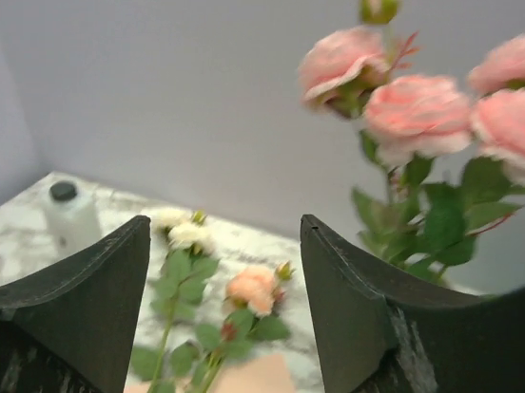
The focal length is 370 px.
Prompt: How should the gripper move laterally to line up with the pale pink paper at x=261, y=379: to the right or to the left?
Response: right

Prompt: relative to the pale pink paper at x=261, y=379, is the black cap at x=62, y=191 left or right in the picture?
Response: left

Prompt: Quick one: in the image, is the pale pink paper at x=261, y=379 down or up from the black cap at x=62, y=191?
Response: down

Prompt: Does a forward translation of 50 centimetres leave the gripper's fingertips short of the point level with the black cap at x=62, y=191?
Response: no

